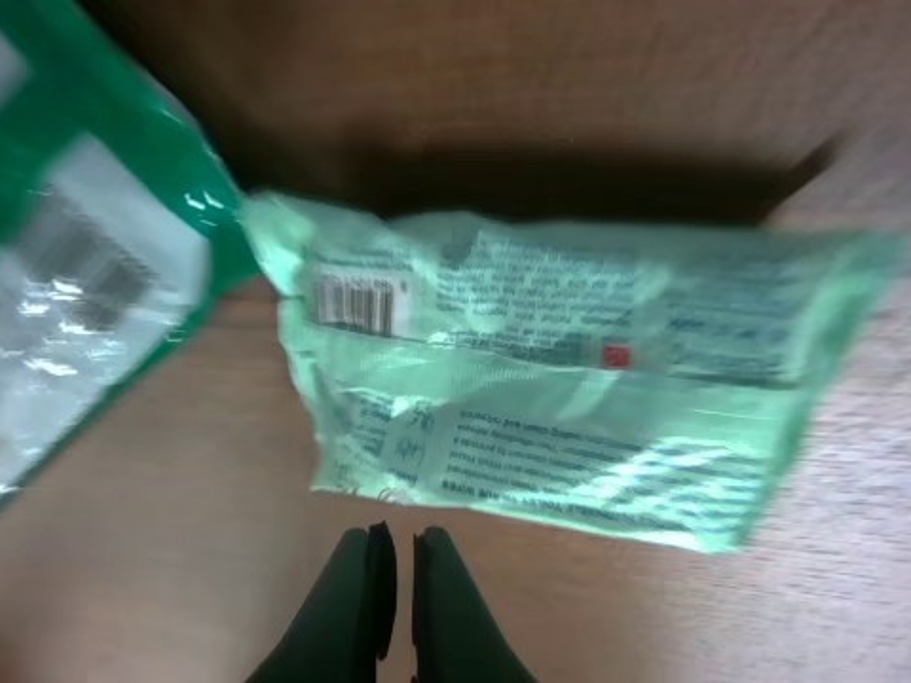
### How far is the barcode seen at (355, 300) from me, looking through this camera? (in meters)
0.138 meters.

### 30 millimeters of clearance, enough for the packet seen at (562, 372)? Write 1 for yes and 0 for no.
0

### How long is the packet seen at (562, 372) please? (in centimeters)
11.1 centimeters.

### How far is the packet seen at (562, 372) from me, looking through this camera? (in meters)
0.123 meters.

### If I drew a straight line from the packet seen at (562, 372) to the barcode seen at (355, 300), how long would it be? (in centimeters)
4.7 centimeters.

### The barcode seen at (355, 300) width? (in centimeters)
1.2 centimeters.

